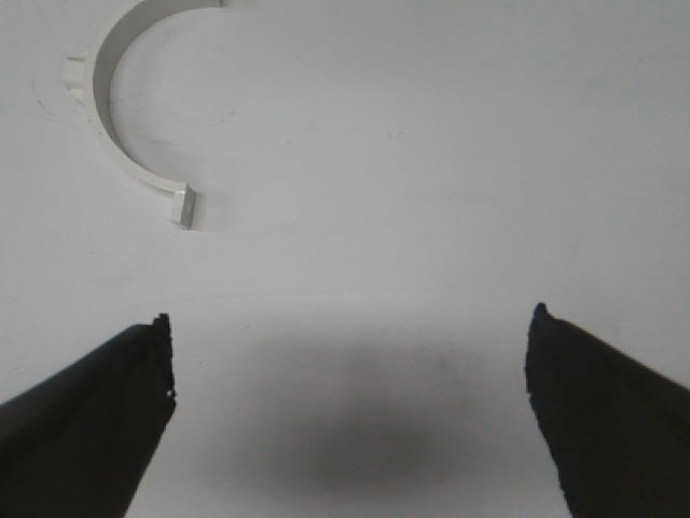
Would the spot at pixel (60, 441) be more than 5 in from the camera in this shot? Nope.
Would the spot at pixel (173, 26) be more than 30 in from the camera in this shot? Nope.
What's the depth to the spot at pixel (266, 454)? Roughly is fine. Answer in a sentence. The camera is separated from the spot at pixel (266, 454) by 11 in.
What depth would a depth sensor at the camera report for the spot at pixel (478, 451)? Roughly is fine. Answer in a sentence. The picture puts the spot at pixel (478, 451) at a depth of 11 in.
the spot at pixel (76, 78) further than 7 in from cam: Yep.
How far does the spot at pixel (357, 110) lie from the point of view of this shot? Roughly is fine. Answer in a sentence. Seen from the camera, the spot at pixel (357, 110) lies at a depth of 12 in.
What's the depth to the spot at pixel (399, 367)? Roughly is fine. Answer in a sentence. The spot at pixel (399, 367) is at a depth of 11 in.
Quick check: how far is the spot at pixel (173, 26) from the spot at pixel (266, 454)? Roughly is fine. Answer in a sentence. The 3D distance between the spot at pixel (173, 26) and the spot at pixel (266, 454) comes to 10 in.
